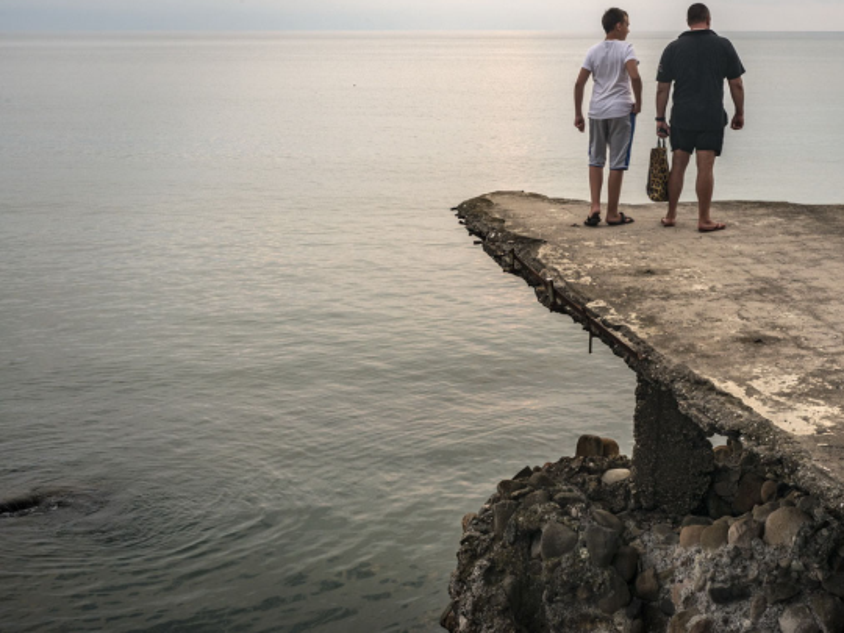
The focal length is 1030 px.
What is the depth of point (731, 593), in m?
6.365
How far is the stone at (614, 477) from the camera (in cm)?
895.3
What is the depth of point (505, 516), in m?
8.375
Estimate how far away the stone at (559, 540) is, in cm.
760.9
